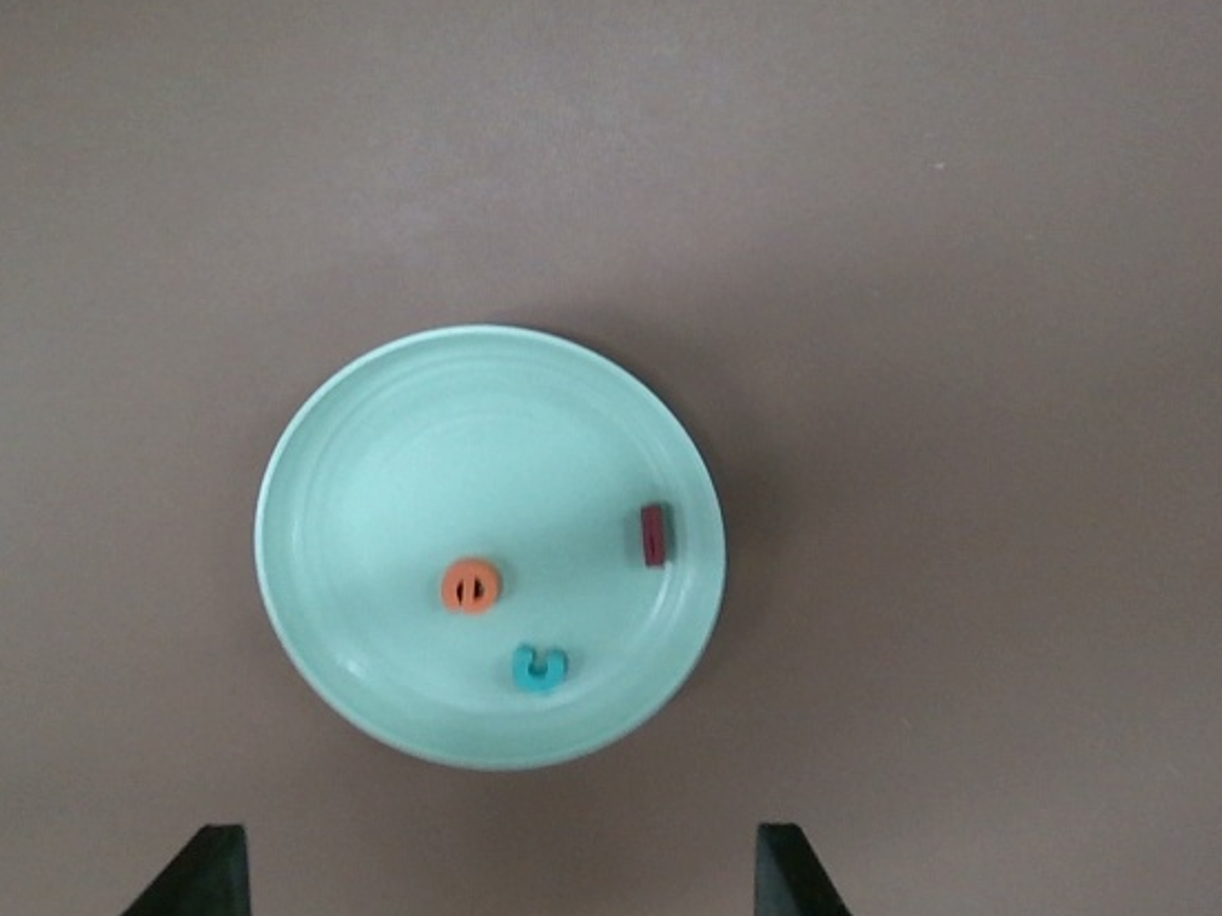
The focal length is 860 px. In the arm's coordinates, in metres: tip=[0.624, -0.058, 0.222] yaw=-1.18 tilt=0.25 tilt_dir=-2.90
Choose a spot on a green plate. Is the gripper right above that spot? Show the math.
Green plate: pixel (504, 446)
Going straight down, the gripper lands at: (552, 495)
Error right in the picture ≈ -0.020 m
Error up in the picture ≈ 0.021 m
Picture right, in the arm's axes = (cos(yaw), sin(yaw)) = (cos(-1.18), sin(-1.18)) = (0.381, -0.925)
Picture up, in the arm's axes = (-sin(yaw), cos(yaw)) = (0.925, 0.381)
Move = error right × picture right + error up × picture up = -0.020 × (0.381, -0.925) + 0.021 × (0.925, 0.381) = (0.012, 0.027) m
Target = tip + move = (0.624, -0.058) + (0.012, 0.027) = (0.636, -0.031) m
Distance to move = √(0.012² + 0.027²) = 0.030 m
Lined up (within 0.02 m)? 0.030 ≥ 0.02, so no
